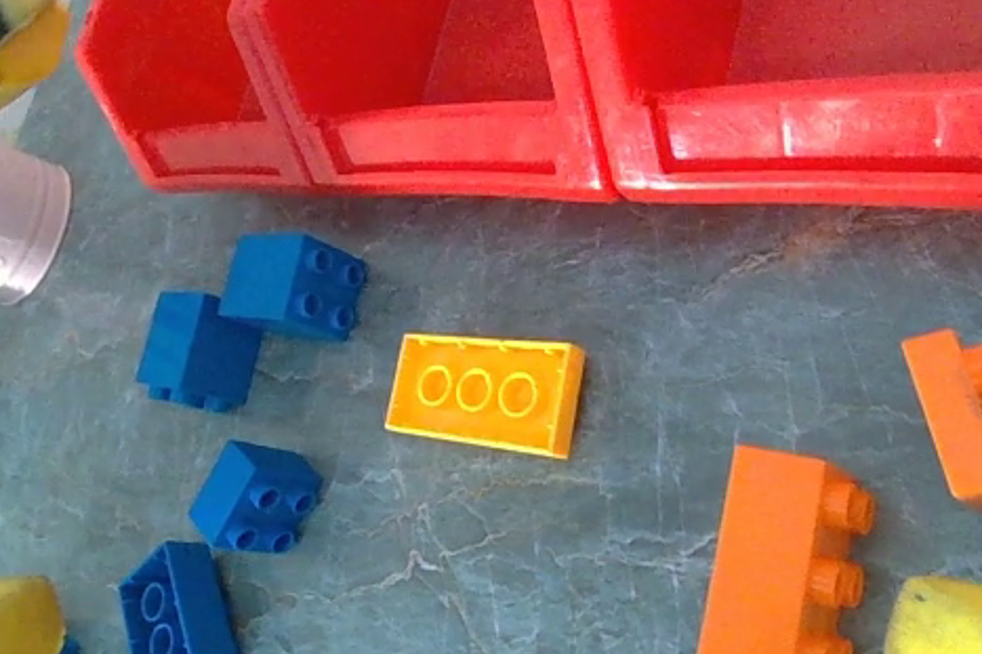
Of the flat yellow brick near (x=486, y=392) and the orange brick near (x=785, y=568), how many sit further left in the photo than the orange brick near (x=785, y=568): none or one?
One

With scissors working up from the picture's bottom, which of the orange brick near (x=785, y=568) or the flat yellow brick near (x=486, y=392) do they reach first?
The orange brick

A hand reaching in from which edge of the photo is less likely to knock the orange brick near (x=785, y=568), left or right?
Left

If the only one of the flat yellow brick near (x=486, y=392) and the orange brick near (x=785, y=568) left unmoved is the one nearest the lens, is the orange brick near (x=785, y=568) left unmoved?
Yes

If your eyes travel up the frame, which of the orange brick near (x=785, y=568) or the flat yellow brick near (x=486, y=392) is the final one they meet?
The flat yellow brick

